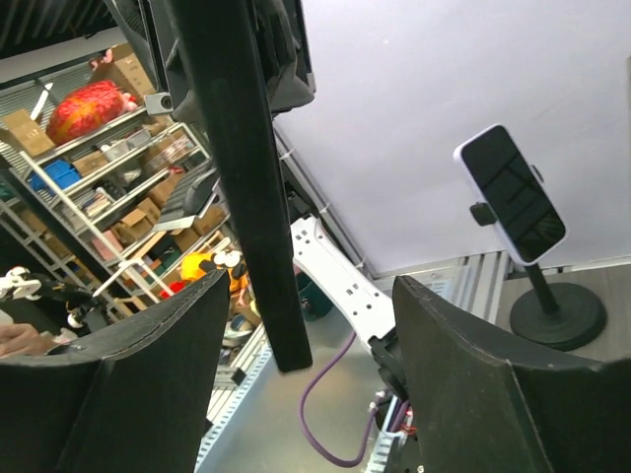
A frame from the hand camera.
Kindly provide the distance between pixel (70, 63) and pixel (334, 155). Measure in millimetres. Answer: 4146 millimeters
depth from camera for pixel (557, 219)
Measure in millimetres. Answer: 422 millimeters
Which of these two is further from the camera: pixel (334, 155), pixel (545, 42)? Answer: pixel (334, 155)
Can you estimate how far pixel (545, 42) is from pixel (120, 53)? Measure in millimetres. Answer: 4170 millimeters
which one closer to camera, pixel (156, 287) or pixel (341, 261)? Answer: pixel (341, 261)
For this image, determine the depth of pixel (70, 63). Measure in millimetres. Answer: 3711 millimeters
